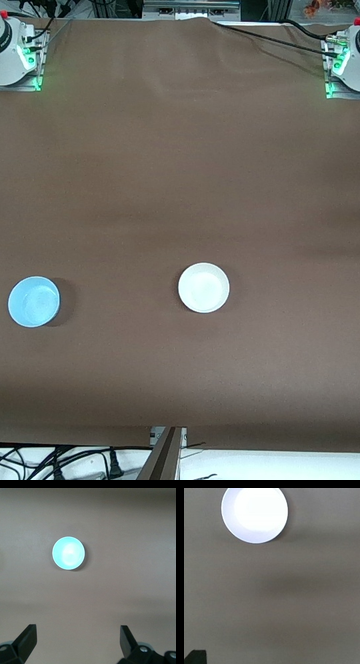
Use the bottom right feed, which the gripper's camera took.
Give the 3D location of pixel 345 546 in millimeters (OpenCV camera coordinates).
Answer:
(143, -57, 541)

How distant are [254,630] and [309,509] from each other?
0.938ft

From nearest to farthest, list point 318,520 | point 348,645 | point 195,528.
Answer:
point 318,520, point 195,528, point 348,645

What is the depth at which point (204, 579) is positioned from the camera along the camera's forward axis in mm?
607

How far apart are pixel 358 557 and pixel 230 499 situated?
0.889 feet

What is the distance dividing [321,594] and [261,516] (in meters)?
0.198

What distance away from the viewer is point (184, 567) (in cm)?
60.5

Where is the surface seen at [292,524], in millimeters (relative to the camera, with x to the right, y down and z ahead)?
(40, -100, 542)

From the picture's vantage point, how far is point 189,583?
616mm

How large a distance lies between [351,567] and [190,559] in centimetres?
32.6

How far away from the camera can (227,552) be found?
1.906 feet

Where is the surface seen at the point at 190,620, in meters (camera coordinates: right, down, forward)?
(-0.173, 0.094, 0.646)

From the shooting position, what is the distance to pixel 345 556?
0.548m

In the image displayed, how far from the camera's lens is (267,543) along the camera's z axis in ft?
1.845

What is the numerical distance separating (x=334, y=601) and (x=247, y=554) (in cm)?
20.3

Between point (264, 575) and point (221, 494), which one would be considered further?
point (264, 575)

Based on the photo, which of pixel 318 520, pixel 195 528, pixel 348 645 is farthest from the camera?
pixel 348 645

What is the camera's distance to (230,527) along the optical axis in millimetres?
538

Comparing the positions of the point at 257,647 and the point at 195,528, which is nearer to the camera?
the point at 195,528

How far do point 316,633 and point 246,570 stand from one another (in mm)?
202

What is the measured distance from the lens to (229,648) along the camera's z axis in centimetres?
65.7

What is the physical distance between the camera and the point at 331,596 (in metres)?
0.580

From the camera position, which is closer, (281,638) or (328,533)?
(328,533)
